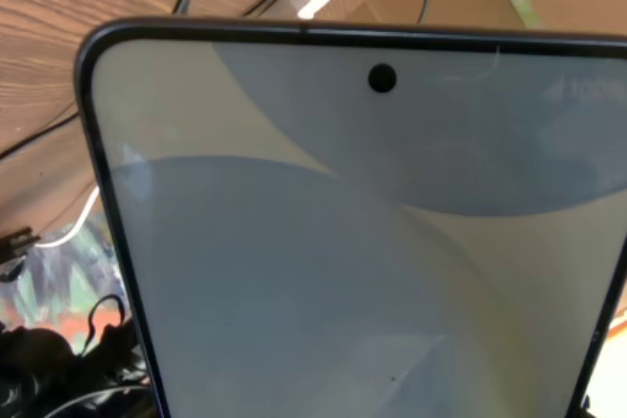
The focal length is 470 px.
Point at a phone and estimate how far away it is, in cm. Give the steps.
Pixel: (379, 186)
Edges: (121, 268), (621, 282)
Size in the image = sqrt((621 - 121)**2 + (282 - 268)**2) = 500 px
True size ~ 7.5 cm
Depth = focal length * true size / size in the image = 470 * 7.5 / 500 = 7.0 cm
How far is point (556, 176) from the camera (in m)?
0.063
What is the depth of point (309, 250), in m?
0.069
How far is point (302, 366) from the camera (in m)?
0.078
